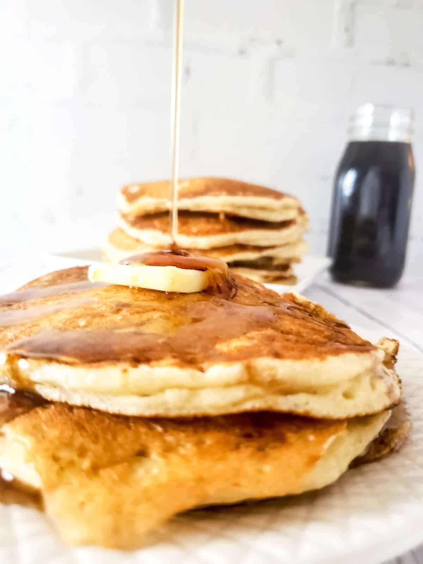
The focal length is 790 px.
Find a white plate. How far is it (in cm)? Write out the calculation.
Location: (300, 269)
Edge pixels: (55, 253), (325, 269)
Size in the image = √((325 − 55)² + (269 − 253)²) = 270 px
Real size ≈ 16.1 cm
Depth = focal length × real size ÷ size in the image = 790 × 16.1 ÷ 270 = 47.1 cm
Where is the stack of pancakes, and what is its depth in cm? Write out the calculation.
Location: (215, 225)
Edge pixels: (120, 213), (303, 238)
Size in the image = √((303 − 120)² + (238 − 213)²) = 185 px
Real size ≈ 10.4 cm
Depth = focal length × real size ÷ size in the image = 790 × 10.4 ÷ 185 = 44.4 cm
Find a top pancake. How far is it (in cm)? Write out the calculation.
Location: (210, 199)
Edge pixels: (119, 194), (300, 204)
Size in the image = √((300 − 119)² + (204 − 194)²) = 181 px
Real size ≈ 10.3 cm
Depth = focal length × real size ÷ size in the image = 790 × 10.3 ÷ 181 = 45.0 cm
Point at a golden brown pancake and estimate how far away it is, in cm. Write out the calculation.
Location: (225, 253)
Edge pixels: (105, 246), (303, 253)
Size in the image = √((303 − 105)² + (253 − 246)²) = 198 px
Real size ≈ 11.2 cm
Depth = focal length × real size ÷ size in the image = 790 × 11.2 ÷ 198 = 44.7 cm
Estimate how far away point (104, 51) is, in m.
0.548
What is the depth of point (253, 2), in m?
0.553
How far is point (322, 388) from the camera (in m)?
0.263
